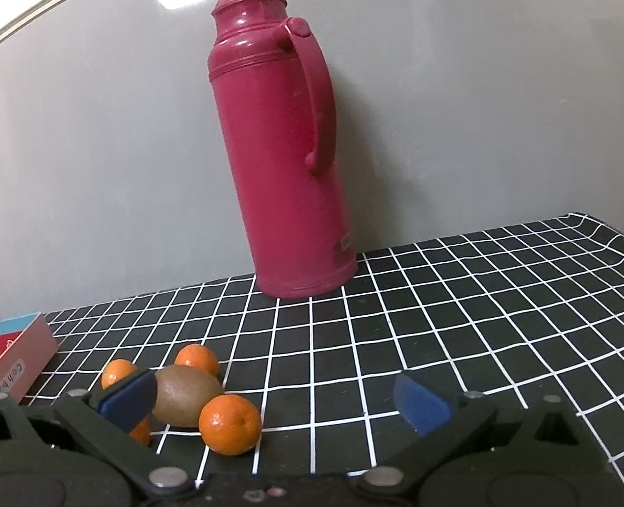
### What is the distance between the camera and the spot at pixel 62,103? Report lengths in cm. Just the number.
45.0

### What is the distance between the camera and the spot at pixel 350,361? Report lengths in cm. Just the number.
30.2

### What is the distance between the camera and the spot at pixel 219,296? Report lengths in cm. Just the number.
46.8

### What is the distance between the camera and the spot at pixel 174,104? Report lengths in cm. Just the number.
46.7

